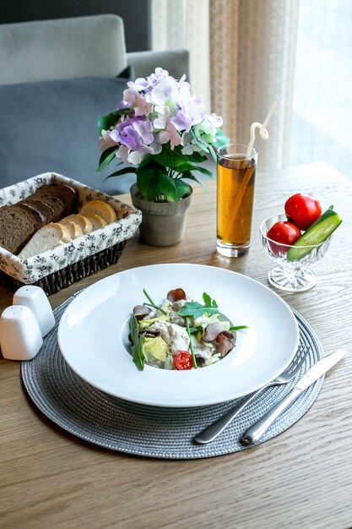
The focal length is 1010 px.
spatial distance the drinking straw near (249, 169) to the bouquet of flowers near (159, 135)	14 cm
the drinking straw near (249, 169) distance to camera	142 cm
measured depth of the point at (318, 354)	125 cm
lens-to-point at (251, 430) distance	114 cm
